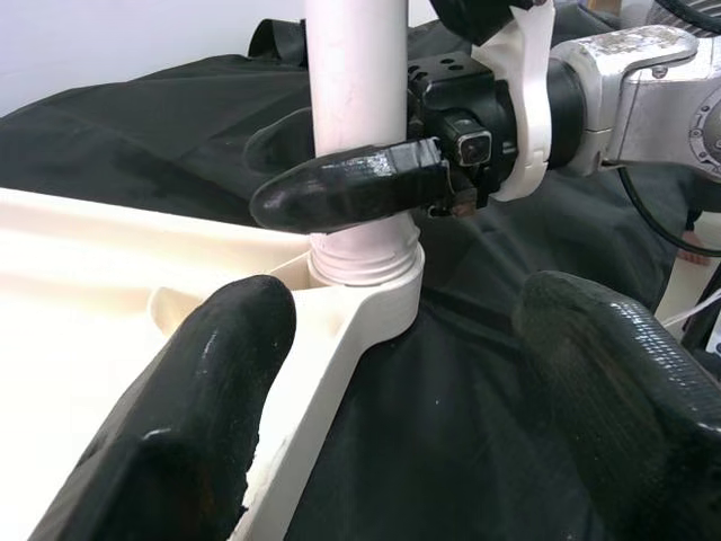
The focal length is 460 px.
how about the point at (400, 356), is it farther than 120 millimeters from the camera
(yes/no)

Yes.

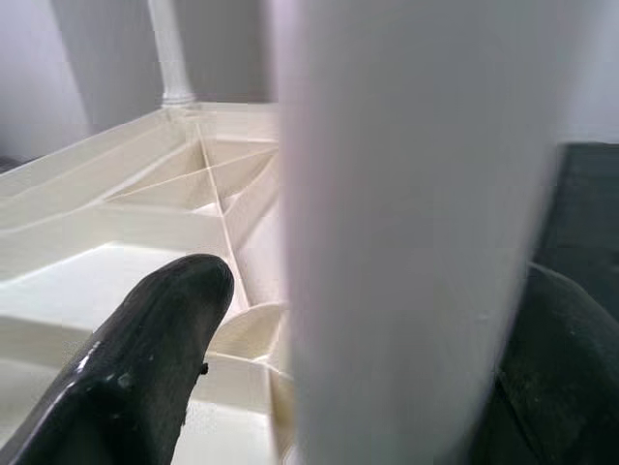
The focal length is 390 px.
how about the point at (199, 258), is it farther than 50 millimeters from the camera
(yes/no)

Yes.

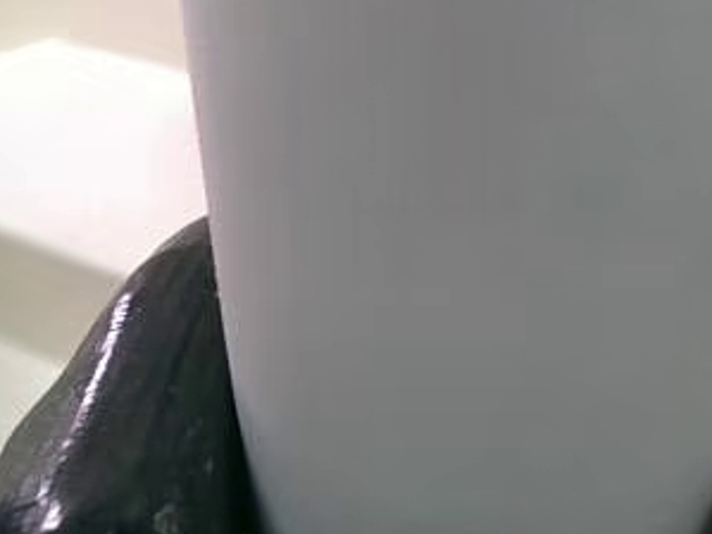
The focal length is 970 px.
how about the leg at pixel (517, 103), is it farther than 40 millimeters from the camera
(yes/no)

Yes.

